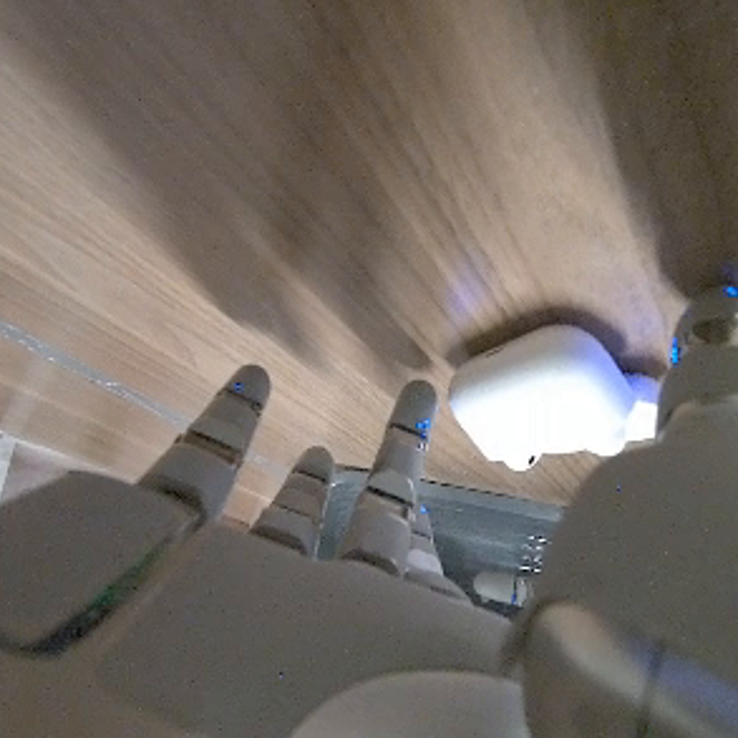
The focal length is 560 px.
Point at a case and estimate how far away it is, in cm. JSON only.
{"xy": [552, 391], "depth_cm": 15.9}
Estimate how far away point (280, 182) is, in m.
0.13
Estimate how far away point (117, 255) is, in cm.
17.6
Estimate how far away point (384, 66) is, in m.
0.10
